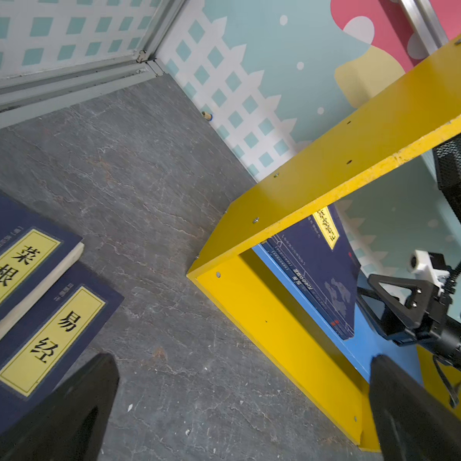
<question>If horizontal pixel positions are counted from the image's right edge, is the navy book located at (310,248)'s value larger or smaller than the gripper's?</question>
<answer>smaller</answer>
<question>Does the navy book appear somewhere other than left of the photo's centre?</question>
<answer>yes</answer>
